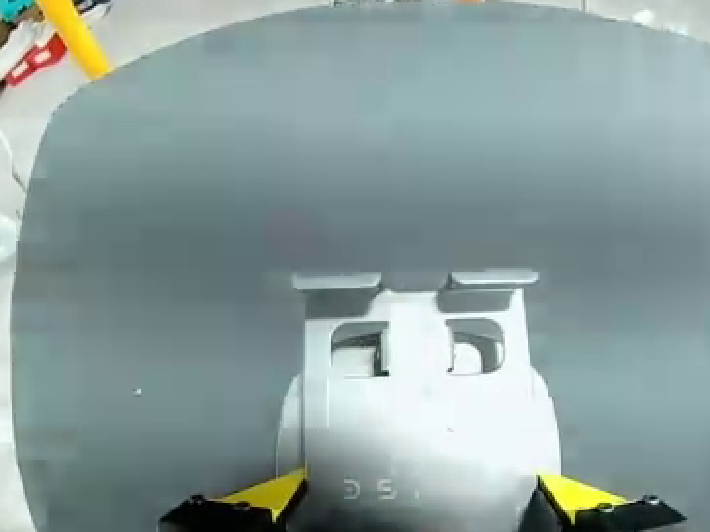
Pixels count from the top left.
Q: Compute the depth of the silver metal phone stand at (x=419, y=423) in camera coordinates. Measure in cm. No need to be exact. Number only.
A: 9
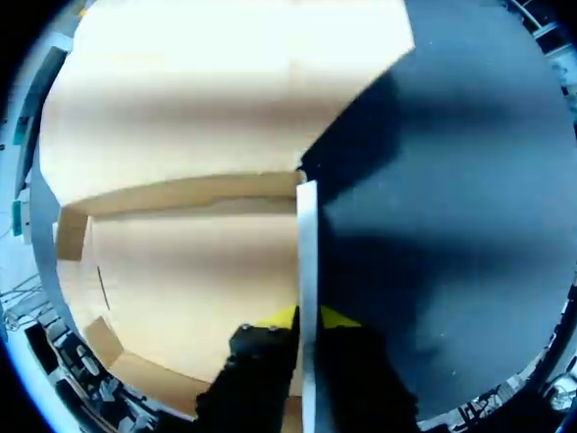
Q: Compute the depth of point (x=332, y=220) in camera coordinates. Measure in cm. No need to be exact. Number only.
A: 10
